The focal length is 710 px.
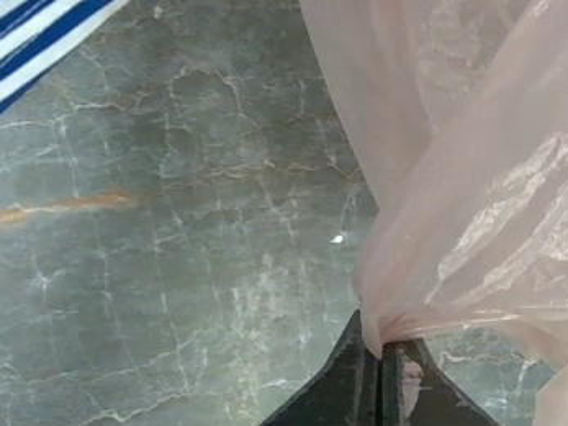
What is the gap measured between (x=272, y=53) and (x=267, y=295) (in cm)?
9.3

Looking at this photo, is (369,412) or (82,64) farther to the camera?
(82,64)

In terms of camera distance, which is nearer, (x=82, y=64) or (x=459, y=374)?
(x=82, y=64)

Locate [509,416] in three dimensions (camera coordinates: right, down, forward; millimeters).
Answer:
(112, 101, 334)

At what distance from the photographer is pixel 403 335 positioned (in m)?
0.126

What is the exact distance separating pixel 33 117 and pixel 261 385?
0.437ft

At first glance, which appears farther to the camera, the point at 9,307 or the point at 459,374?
the point at 459,374

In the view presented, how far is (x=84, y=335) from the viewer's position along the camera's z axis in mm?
267

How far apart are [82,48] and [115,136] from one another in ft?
0.099

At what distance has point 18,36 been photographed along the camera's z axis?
0.760 feet

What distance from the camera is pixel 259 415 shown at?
296 mm

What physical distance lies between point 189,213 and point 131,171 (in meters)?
0.025

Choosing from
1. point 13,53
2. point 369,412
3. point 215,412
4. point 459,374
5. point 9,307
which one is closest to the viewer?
point 369,412

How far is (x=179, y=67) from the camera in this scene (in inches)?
9.89

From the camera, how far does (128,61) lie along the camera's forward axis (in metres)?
0.247

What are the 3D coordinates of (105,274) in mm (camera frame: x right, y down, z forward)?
(-62, 22, 264)

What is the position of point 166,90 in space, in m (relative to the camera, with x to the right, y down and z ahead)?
(-0.039, -0.041, 0.252)

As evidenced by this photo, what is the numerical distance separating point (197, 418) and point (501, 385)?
14.4 cm

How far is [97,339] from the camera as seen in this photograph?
0.269 metres

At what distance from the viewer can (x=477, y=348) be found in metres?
0.318

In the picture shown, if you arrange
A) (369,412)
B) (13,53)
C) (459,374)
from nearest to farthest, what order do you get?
(369,412), (13,53), (459,374)

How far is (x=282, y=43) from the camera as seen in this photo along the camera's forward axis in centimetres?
25.8

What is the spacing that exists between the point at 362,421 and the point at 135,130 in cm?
18.3
